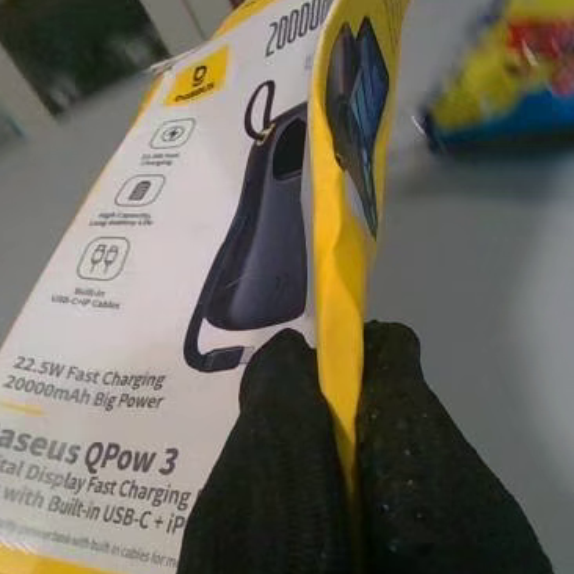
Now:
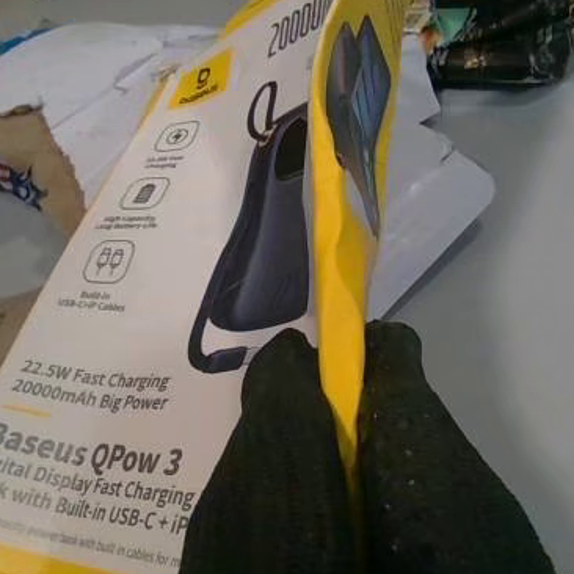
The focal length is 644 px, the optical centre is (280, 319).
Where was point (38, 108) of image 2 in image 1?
out of view
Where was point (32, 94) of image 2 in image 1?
out of view
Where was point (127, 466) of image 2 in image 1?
moved
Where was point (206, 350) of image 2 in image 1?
moved
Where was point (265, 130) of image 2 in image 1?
moved
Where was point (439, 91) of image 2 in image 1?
out of view
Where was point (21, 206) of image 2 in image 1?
out of view
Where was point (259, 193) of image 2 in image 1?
moved
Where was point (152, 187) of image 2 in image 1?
moved
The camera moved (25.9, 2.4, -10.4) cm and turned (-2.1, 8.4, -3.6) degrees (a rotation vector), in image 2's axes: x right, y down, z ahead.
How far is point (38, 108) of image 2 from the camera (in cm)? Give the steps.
In image 1: out of view, so can't triangulate
Depth by eye ≈ 28.3 cm
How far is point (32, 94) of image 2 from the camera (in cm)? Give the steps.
In image 1: out of view, so can't triangulate
Depth by eye ≈ 28.8 cm
